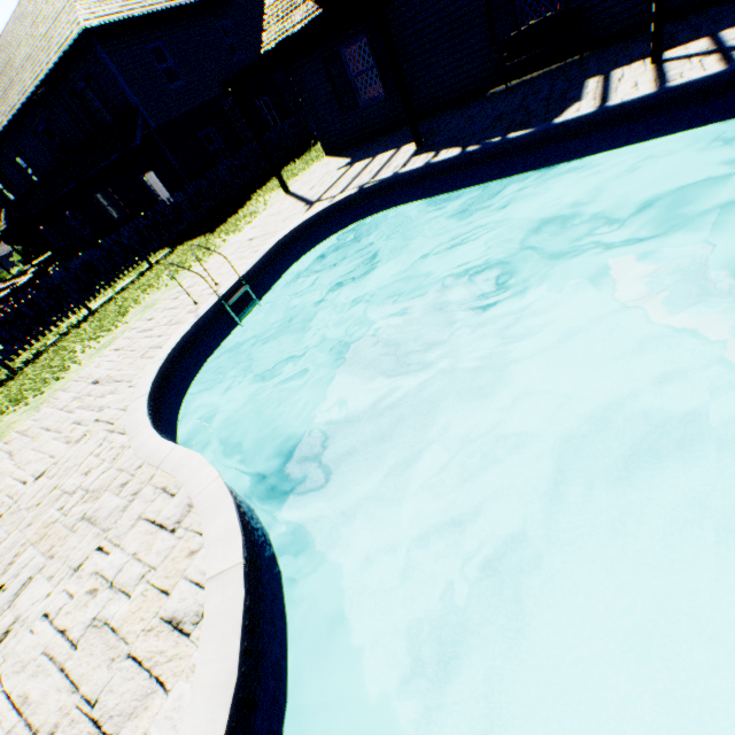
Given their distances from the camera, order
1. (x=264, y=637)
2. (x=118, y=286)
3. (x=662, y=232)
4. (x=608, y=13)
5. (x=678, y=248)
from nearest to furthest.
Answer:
1. (x=264, y=637)
2. (x=678, y=248)
3. (x=662, y=232)
4. (x=608, y=13)
5. (x=118, y=286)

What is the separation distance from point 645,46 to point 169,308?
38.2ft

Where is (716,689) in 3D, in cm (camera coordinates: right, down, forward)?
(290, 268, 306)

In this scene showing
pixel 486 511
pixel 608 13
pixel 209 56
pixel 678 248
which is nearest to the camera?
pixel 486 511

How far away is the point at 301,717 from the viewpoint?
2709mm

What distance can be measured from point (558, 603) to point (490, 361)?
12.6ft

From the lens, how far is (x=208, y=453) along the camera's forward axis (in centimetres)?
629

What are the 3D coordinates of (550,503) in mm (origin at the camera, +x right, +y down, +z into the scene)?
(2286, 1698, 4586)

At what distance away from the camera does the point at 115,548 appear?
11.4ft

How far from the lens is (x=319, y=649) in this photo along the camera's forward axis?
327 cm

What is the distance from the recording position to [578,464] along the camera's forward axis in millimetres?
4781

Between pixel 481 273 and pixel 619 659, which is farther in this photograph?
pixel 481 273

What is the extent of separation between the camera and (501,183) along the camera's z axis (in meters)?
7.59

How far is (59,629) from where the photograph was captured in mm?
3059

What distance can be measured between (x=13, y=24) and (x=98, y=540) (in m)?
31.8

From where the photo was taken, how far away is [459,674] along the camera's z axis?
3.79 m

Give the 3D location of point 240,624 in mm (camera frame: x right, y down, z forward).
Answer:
(-838, 1696, 2428)

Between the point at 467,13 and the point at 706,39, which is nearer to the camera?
the point at 706,39

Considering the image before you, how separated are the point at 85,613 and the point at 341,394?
17.1 feet

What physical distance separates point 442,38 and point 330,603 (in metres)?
13.4

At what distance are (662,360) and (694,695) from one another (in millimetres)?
3950

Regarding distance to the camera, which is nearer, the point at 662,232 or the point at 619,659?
the point at 619,659

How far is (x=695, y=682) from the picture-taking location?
3131 millimetres
